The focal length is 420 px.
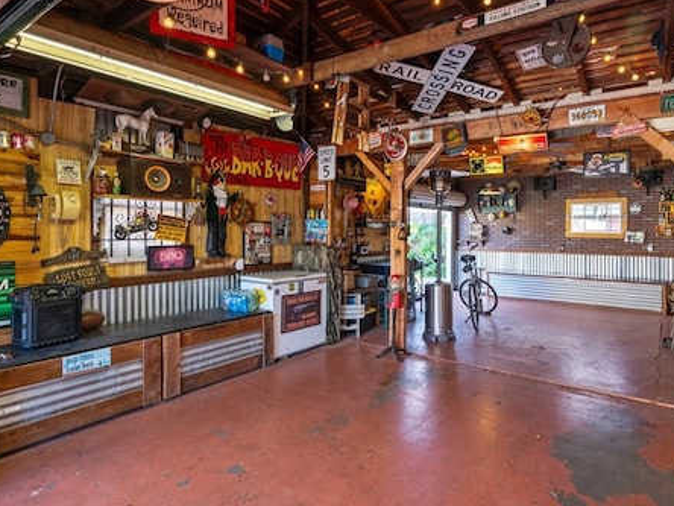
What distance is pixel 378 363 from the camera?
17.5 feet

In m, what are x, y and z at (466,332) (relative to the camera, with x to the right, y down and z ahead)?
(2.24, 1.34, 6.95)

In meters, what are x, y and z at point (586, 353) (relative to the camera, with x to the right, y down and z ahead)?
(3.53, 1.41, 5.57)

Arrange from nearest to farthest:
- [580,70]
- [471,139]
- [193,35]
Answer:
1. [193,35]
2. [580,70]
3. [471,139]

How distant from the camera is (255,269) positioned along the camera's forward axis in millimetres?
6144

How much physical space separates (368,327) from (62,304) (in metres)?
4.54

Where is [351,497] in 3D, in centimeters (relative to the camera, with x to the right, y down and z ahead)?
(11, 154, 266)

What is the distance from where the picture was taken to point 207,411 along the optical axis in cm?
406

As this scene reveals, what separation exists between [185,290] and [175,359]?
1123 mm

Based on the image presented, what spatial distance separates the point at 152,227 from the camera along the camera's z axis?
4.96 meters

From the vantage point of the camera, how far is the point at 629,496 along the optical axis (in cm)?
252

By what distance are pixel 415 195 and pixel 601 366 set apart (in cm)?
565

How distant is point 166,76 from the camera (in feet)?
12.4

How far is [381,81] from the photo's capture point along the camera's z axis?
5628 millimetres

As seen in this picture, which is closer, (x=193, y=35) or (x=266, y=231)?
(x=193, y=35)

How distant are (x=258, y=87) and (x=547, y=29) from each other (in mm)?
3188

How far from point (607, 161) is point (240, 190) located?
5310mm

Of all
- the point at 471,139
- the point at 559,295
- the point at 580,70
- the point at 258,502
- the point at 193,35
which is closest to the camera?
the point at 258,502

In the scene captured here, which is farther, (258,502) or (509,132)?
(509,132)

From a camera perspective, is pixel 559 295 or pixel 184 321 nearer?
pixel 184 321

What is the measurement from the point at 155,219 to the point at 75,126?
1.17 metres

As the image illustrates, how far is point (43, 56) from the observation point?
3597 millimetres

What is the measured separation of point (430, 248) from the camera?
1146 centimetres
